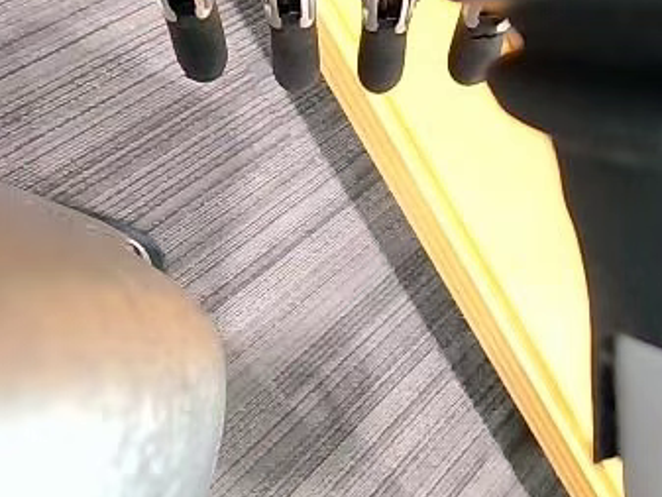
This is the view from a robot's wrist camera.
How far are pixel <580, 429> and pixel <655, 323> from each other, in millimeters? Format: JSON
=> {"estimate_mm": 550}
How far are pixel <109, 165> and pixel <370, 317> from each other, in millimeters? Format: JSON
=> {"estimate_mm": 304}
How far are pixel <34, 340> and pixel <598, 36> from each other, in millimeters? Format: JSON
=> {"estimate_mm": 88}
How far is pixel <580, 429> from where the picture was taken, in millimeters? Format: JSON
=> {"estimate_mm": 553}
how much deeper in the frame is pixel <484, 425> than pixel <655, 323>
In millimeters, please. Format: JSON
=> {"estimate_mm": 639}
